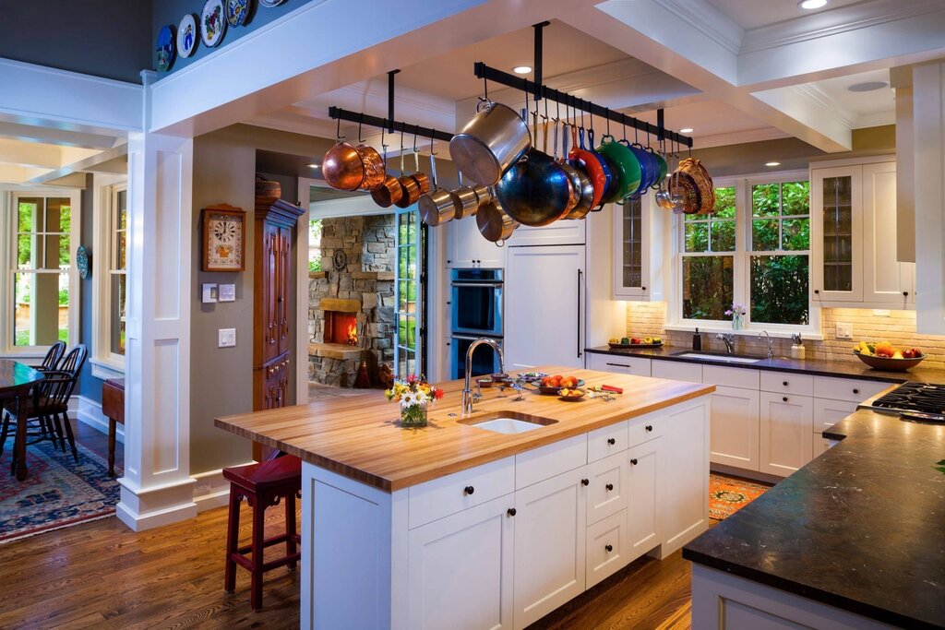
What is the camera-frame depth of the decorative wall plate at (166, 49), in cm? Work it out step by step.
Edge pixels: (165, 25), (165, 72)
Actual span across the view ≈ 26.4 cm
Span in the image = 72 − 25 = 47 px
Focal length ≈ 650 px
Depth = focal length × actual span / span in the image = 650 × 26.4 / 47 = 365.1 cm
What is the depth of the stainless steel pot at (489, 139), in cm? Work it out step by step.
Edge pixels: (517, 112), (462, 175)
Actual span across the view ≈ 30.0 cm
Span in the image = √((517 − 462)² + (175 − 112)²) = 84 px
Depth = focal length × actual span / span in the image = 650 × 30.0 / 84 = 232.1 cm
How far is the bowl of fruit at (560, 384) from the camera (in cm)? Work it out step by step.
Edge pixels: (537, 386), (584, 382)
Actual span across the view ≈ 25.0 cm
Span in the image = √((584 − 537)² + (386 − 382)²) = 47 px
Depth = focal length × actual span / span in the image = 650 × 25.0 / 47 = 345.7 cm
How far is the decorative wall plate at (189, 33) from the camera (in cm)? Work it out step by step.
Edge pixels: (187, 14), (187, 58)
Actual span across the view ≈ 23.2 cm
Span in the image = 58 − 14 = 44 px
Depth = focal length × actual span / span in the image = 650 × 23.2 / 44 = 342.7 cm
